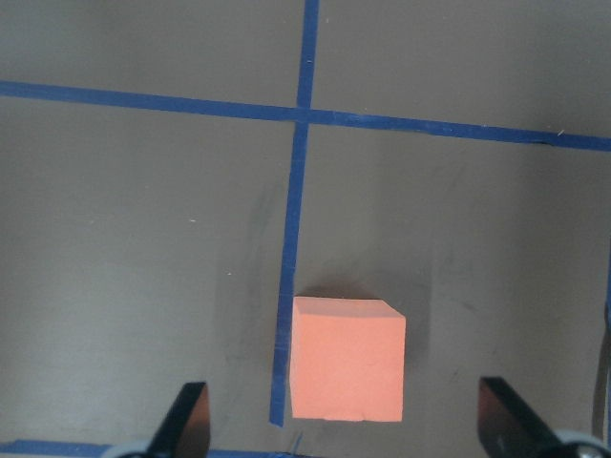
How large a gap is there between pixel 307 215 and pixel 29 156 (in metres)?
0.19

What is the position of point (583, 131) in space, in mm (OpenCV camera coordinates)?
(197, -71, 314)

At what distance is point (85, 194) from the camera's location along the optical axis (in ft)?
0.97

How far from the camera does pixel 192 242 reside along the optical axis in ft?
0.98

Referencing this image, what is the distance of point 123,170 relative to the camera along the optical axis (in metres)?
0.30

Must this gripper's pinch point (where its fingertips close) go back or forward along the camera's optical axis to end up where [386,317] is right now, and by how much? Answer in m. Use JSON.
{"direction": "forward", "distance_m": 0.088}

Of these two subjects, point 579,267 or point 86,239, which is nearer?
point 86,239

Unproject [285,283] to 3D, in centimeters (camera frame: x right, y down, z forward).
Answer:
(-1.4, 3.7, 30.4)

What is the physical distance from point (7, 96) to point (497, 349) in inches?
14.77

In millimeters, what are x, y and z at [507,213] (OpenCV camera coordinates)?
(141, -12, 312)

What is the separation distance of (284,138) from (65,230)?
0.16 metres

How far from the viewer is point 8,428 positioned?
0.29m

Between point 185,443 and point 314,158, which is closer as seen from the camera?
point 185,443

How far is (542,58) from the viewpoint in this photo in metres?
0.31

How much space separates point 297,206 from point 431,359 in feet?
0.47

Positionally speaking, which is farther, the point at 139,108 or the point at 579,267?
the point at 579,267

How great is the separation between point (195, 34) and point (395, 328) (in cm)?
22.9

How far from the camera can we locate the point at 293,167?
0.991 ft

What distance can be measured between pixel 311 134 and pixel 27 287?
216 millimetres

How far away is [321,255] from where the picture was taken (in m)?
0.30

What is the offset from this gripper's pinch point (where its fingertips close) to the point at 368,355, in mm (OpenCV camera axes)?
(22, 12, 87)

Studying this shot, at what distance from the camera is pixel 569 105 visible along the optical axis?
0.31 m

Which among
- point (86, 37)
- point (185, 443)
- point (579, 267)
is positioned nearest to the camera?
point (185, 443)

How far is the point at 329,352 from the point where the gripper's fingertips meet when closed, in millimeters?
86

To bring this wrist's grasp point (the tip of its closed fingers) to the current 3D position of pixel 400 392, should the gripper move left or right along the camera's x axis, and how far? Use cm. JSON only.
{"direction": "right", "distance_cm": 4.0}

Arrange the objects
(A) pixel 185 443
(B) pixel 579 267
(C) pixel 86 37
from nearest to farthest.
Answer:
(A) pixel 185 443
(C) pixel 86 37
(B) pixel 579 267

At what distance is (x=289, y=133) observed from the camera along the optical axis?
0.989 ft
